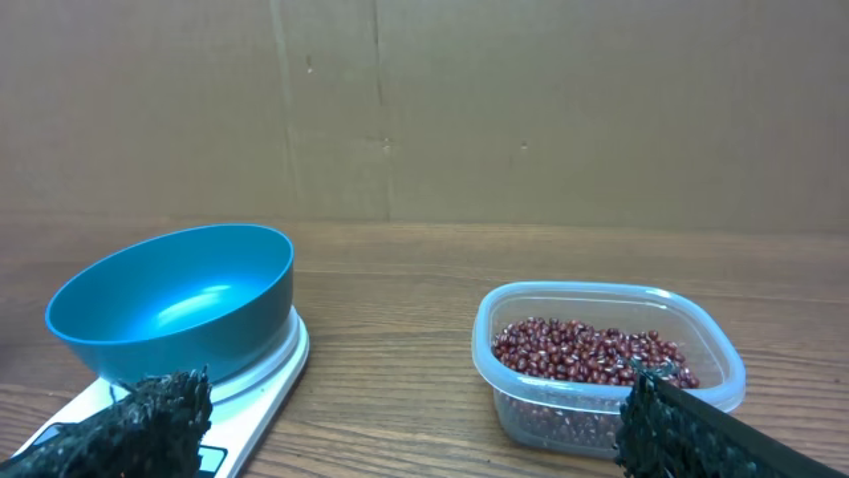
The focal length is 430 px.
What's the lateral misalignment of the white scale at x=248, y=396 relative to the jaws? Roughly 12.8 centimetres left.
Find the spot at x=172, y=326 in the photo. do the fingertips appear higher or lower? The fingertips are lower in the photo.
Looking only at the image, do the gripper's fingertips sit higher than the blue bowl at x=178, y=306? No.
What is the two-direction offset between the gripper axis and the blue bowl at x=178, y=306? It's 22.0 centimetres left and 14.5 centimetres down.
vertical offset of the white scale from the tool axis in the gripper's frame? Roughly 16.6 centimetres down.
